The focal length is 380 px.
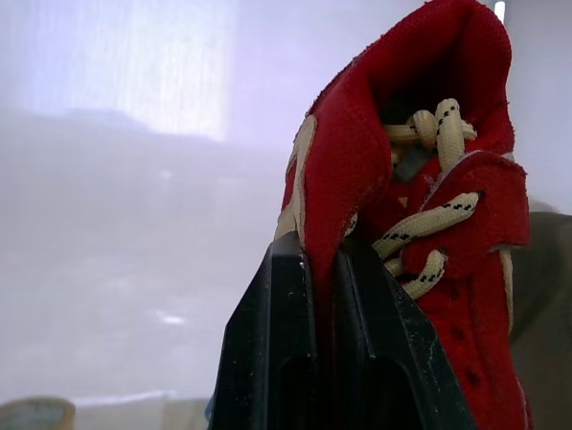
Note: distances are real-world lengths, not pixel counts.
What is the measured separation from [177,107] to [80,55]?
0.19 m

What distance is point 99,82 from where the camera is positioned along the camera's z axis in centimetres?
69.4

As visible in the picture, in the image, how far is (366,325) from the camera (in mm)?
63

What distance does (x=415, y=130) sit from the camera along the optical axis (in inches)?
3.90

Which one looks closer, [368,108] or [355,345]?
[355,345]

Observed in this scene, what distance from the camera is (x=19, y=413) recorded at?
406mm

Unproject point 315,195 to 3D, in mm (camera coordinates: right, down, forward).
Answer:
(7, -4, 84)

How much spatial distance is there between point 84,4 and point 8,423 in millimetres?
676

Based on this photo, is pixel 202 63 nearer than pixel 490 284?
No

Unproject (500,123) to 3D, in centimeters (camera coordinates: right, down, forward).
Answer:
(5.5, -2.4, 9.8)

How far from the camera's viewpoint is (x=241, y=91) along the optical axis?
77.9cm

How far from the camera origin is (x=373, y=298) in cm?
6.7

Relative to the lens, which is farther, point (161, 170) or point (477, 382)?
point (161, 170)

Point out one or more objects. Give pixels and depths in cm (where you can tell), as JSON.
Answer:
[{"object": "red shoe", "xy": [451, 177], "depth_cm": 8.9}, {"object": "tape roll", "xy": [20, 421]}]

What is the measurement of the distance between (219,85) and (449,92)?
2.374 ft

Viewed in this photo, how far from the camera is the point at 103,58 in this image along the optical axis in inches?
27.34

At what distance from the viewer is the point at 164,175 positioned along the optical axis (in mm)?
738

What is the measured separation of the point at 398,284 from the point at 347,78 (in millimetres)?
52
